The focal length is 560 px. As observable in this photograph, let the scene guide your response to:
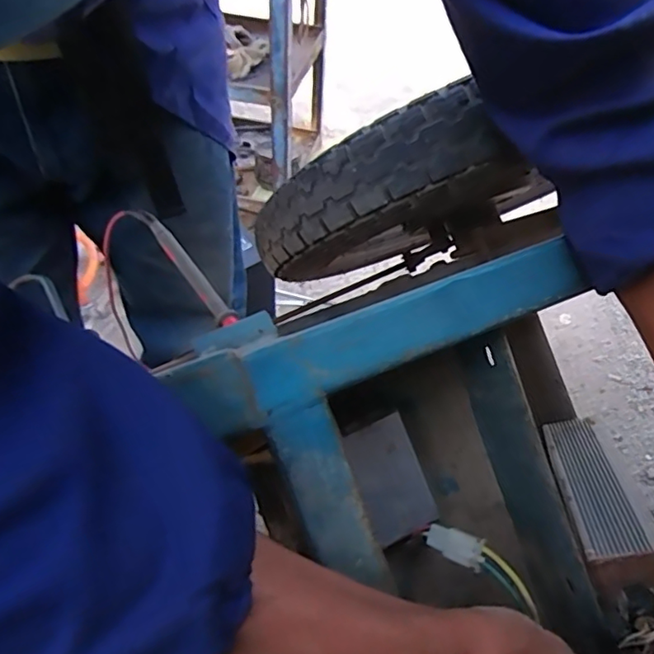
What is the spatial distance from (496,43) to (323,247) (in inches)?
8.45

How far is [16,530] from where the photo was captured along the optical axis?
0.651ft

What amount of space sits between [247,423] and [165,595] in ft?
0.33

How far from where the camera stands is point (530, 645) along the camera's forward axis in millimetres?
273

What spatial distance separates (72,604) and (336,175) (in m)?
0.33

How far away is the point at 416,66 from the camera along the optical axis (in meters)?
2.50

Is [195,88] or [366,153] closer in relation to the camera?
[366,153]

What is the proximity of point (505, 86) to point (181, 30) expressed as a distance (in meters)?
0.38

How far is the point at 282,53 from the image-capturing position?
3.913 ft

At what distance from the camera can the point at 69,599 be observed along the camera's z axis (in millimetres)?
199

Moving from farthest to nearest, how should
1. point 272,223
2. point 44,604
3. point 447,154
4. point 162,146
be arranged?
1. point 162,146
2. point 272,223
3. point 447,154
4. point 44,604

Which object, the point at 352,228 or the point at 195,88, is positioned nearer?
the point at 352,228

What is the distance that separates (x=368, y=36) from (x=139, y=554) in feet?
8.51

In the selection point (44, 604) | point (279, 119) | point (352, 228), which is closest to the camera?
point (44, 604)

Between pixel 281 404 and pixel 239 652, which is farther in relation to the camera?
pixel 281 404

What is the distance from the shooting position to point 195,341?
34.8cm

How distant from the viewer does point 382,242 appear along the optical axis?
736 millimetres

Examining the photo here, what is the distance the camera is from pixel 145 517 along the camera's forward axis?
0.715 feet

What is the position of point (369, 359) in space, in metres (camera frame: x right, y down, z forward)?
(0.023, 0.018, 0.310)

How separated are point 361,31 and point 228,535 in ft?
8.41

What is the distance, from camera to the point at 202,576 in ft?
0.70

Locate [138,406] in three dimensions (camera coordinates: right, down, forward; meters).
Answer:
(-0.080, 0.034, 0.239)

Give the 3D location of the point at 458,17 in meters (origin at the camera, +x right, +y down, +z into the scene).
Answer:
(0.075, -0.176, 0.316)
